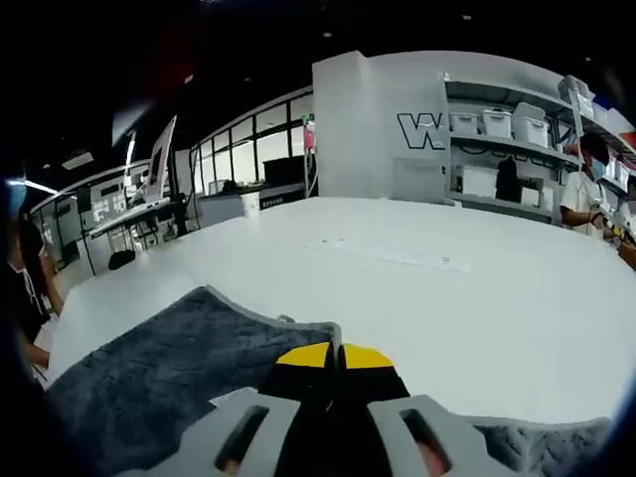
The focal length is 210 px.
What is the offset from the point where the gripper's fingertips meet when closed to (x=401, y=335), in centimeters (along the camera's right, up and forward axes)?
(5.3, -2.2, 4.1)

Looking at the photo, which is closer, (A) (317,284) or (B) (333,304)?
(B) (333,304)

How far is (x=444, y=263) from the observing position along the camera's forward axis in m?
0.29

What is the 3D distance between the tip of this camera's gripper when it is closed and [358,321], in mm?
69

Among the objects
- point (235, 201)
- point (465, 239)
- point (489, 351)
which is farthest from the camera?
point (235, 201)

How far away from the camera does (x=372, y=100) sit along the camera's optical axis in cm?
204.2

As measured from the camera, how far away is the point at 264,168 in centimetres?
365.4

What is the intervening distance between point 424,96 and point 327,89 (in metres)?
1.24

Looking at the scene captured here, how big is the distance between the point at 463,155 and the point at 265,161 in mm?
3337

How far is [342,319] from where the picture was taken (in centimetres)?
19.9

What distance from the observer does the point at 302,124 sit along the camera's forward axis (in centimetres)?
325.3

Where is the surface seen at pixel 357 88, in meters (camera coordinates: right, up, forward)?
(0.325, 1.956, 2.001)

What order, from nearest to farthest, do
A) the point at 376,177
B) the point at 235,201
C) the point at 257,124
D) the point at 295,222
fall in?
the point at 295,222
the point at 235,201
the point at 376,177
the point at 257,124

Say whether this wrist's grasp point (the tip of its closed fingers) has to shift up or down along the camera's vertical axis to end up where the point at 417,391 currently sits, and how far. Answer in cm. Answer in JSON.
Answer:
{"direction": "down", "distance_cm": 4.4}

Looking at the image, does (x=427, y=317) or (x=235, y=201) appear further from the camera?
(x=235, y=201)

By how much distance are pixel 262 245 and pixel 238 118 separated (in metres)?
5.17

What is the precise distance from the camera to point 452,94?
1.47 meters

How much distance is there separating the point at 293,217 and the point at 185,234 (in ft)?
1.33

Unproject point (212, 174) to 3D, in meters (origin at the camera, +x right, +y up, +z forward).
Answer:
(-3.374, 2.119, 5.007)

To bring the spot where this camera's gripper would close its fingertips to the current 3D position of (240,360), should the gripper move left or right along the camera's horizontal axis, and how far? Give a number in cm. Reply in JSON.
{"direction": "left", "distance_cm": 8.0}

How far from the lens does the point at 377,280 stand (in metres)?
0.26

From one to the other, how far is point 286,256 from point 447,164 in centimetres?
176.0

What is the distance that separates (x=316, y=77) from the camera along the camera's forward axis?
7.020 feet

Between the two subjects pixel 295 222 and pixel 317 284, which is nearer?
pixel 317 284

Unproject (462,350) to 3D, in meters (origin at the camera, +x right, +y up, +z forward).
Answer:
(0.113, -0.087, 0.138)

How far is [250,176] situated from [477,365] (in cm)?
496.5

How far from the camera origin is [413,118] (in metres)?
2.00
